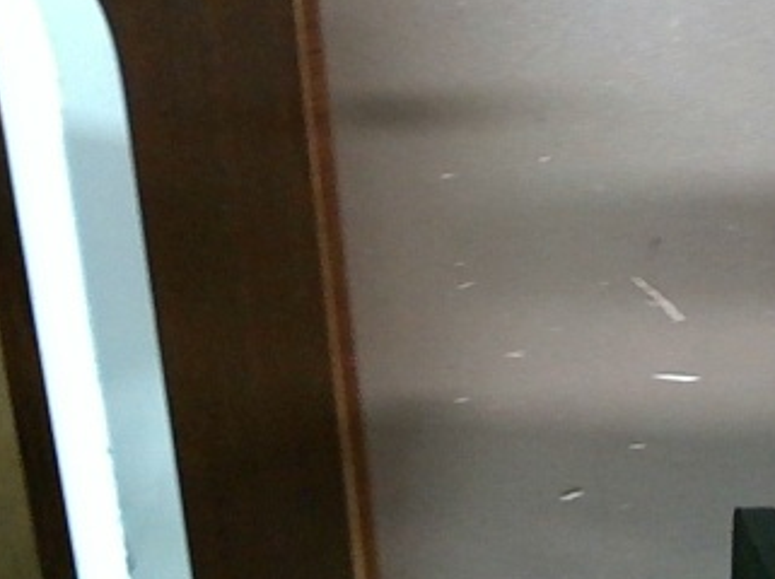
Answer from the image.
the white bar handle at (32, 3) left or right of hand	Left
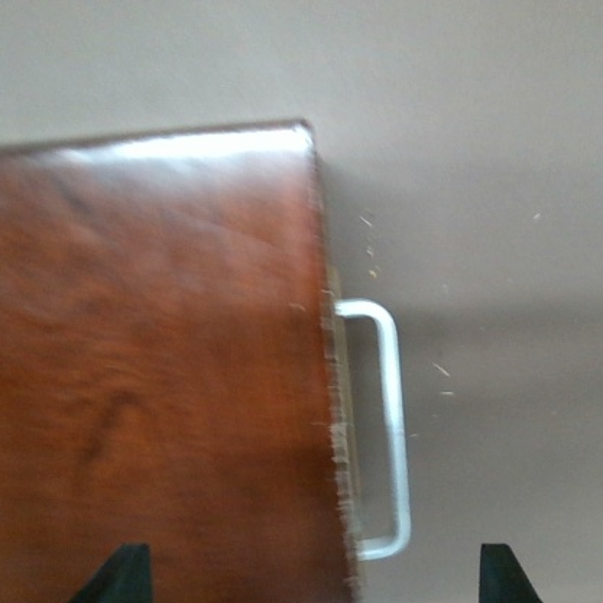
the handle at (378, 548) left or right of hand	Right
